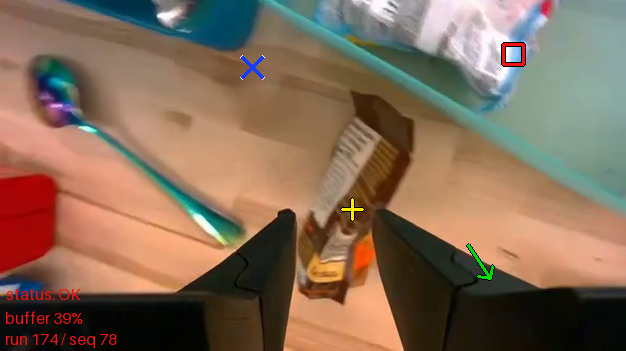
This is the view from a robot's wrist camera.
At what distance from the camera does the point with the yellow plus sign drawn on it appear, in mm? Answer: Roughly 161mm
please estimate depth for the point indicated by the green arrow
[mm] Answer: Roughly 64mm
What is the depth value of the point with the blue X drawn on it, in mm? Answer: Roughly 210mm
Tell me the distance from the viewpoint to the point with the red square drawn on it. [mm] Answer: Roughly 148mm
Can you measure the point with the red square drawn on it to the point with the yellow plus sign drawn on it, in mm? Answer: Roughly 106mm
